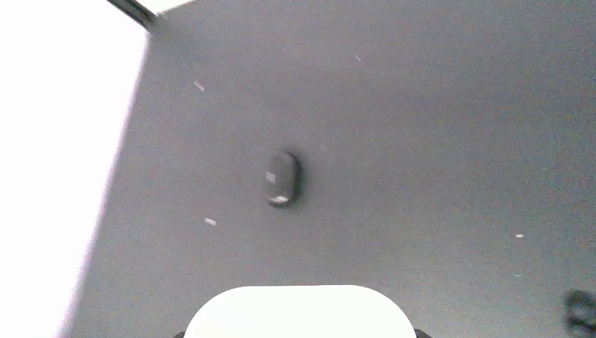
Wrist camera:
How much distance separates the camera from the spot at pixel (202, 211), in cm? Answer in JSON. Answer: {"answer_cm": 45.6}
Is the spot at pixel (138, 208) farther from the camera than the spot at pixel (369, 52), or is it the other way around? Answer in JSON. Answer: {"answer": "spot at pixel (138, 208)"}
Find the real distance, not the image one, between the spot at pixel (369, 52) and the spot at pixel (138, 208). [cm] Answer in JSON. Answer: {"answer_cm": 42.2}
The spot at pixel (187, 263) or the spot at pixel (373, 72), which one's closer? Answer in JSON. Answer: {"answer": "spot at pixel (373, 72)"}
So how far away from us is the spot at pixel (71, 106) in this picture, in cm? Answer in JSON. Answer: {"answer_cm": 60.6}
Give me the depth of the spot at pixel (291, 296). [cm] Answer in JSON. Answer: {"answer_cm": 9.5}
